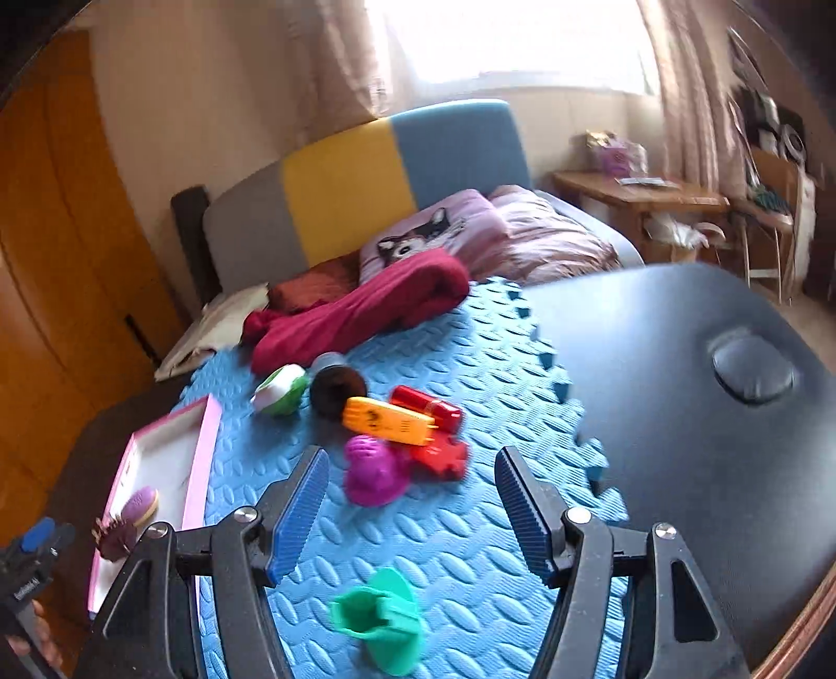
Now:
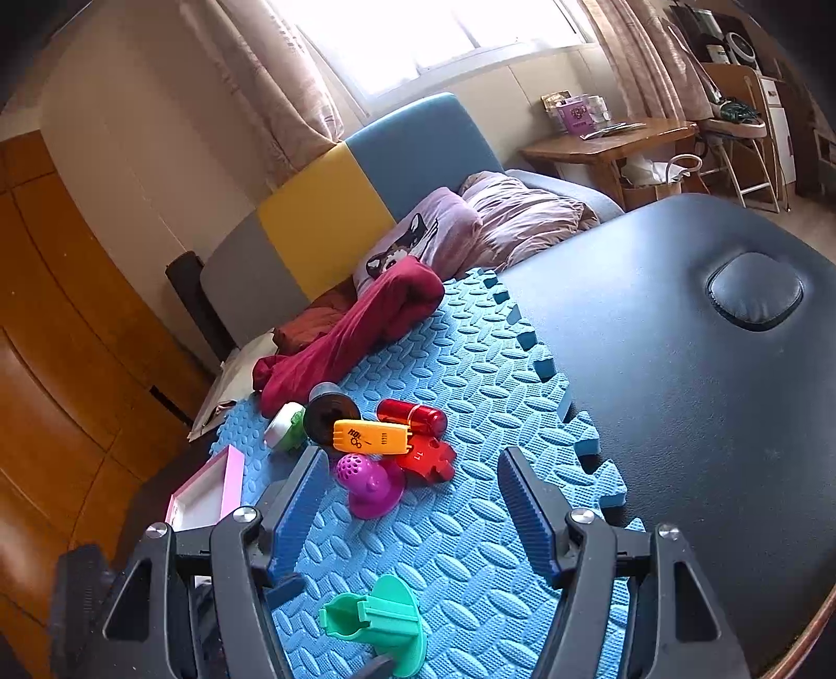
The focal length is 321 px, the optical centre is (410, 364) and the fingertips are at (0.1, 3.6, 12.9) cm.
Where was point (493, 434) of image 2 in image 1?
[508, 443]
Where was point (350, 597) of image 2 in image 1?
[366, 591]
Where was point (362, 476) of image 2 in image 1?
[373, 461]
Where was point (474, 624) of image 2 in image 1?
[475, 626]
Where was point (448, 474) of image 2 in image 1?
[461, 474]
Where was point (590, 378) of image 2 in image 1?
[603, 411]
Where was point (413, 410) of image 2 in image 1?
[432, 403]
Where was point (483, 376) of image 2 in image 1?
[501, 384]
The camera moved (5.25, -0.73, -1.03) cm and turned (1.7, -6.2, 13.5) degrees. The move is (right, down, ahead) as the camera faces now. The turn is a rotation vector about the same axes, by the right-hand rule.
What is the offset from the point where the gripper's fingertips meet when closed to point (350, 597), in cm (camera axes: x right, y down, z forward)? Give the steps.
Match in image 1: (366, 591)
Lens distortion: too large to triangulate
Depth ≈ 13.8 cm
Right of the camera ≈ -3.2 cm
Down from the camera ≈ 12.6 cm
Offset = (right, down, depth) − fingertips = (-3.2, 12.6, 13.8) − (0.1, 3.6, 12.9) = (-3.3, 9.0, 0.9) cm
If I closed now, would that point be between the fingertips? no
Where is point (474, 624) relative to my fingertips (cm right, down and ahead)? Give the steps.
Match in image 1: (475, 626)
Lens distortion: too large to triangulate
Depth ≈ 14.2 cm
Right of the camera ≈ 3.8 cm
Down from the camera ≈ 15.5 cm
Offset = (right, down, depth) − fingertips = (3.8, 15.5, 14.2) − (0.1, 3.6, 12.9) = (3.7, 11.9, 1.3) cm
If I closed now, would that point be between the fingertips? no
